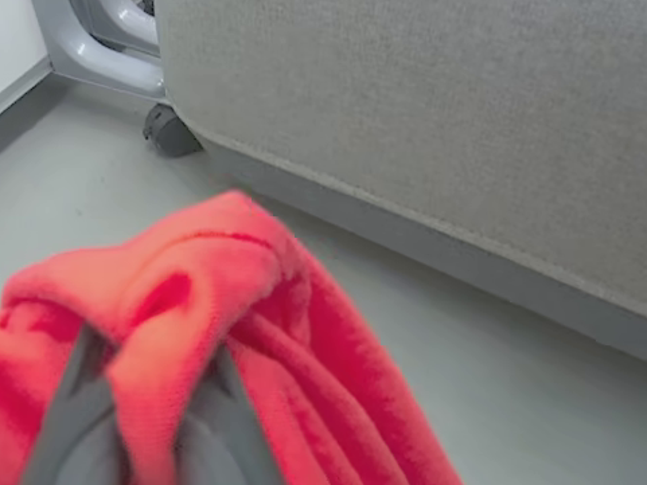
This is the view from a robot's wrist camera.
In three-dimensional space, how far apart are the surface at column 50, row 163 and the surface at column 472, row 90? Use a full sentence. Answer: The Euclidean distance from the surface at column 50, row 163 to the surface at column 472, row 90 measures 48.4 cm.
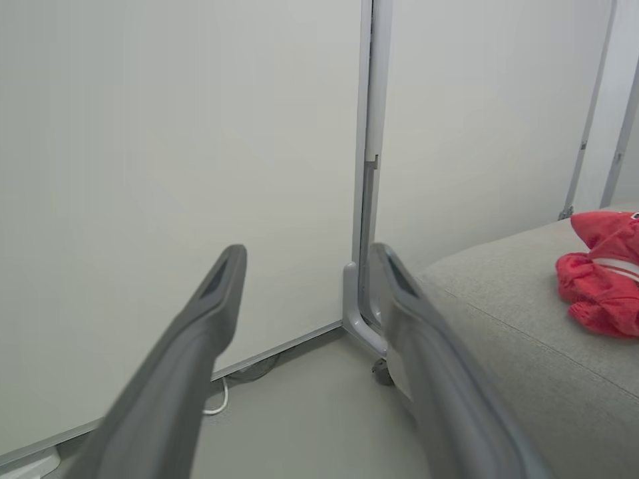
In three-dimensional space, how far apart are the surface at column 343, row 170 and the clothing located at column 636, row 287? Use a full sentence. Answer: The Euclidean distance from the surface at column 343, row 170 to the clothing located at column 636, row 287 measures 51.5 cm.
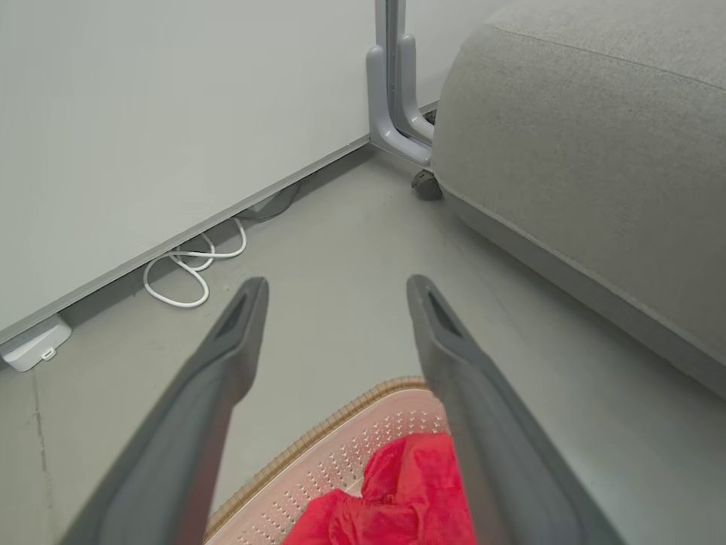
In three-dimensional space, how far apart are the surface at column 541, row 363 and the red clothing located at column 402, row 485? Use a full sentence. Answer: The Euclidean distance from the surface at column 541, row 363 to the red clothing located at column 402, row 485 measures 29.0 cm.
